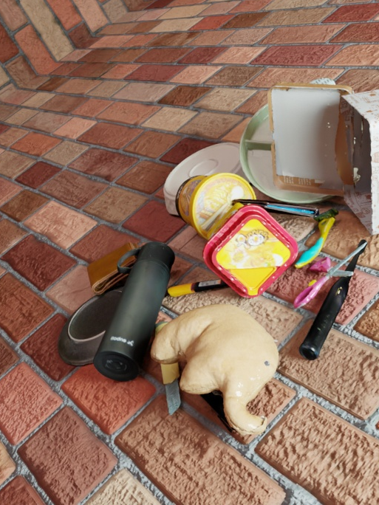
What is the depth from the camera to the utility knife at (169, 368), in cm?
95.8
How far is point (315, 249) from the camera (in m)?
1.002
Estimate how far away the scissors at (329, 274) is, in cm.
93.2
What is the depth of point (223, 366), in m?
0.817
